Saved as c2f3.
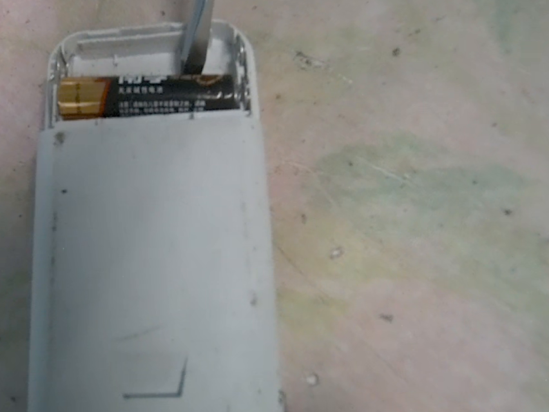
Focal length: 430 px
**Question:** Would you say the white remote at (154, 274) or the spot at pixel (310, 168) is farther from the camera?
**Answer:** spot at pixel (310, 168)

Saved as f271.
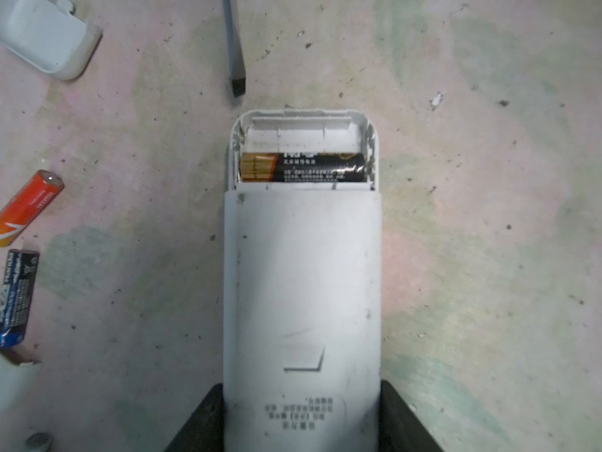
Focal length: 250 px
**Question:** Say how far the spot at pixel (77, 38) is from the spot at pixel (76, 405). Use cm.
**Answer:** 16.7

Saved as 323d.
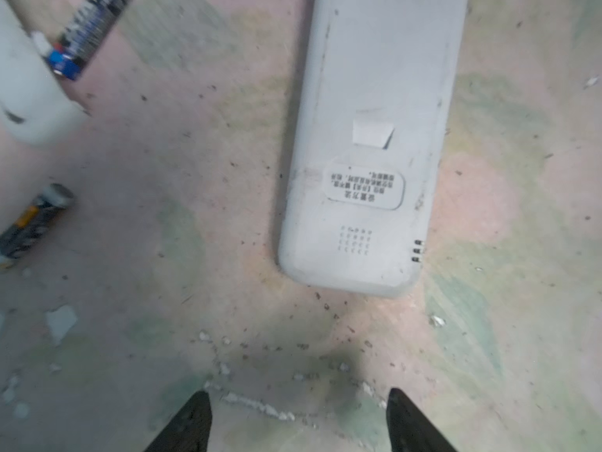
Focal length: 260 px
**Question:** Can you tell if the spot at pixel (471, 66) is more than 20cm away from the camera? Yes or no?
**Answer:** no

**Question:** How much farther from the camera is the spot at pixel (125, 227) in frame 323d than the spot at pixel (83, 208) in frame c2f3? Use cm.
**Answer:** 2.5

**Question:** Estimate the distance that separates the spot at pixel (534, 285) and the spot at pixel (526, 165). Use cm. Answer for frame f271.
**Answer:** 4.1

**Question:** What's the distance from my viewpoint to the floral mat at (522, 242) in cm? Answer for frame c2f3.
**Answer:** 11.3

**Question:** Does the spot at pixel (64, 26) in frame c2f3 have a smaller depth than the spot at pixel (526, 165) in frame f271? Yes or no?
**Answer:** no

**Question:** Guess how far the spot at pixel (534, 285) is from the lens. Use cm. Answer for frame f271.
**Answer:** 9.1

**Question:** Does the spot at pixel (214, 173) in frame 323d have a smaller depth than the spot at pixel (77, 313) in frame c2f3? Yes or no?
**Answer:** no

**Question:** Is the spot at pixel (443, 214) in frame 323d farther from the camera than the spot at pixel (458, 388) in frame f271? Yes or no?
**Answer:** yes

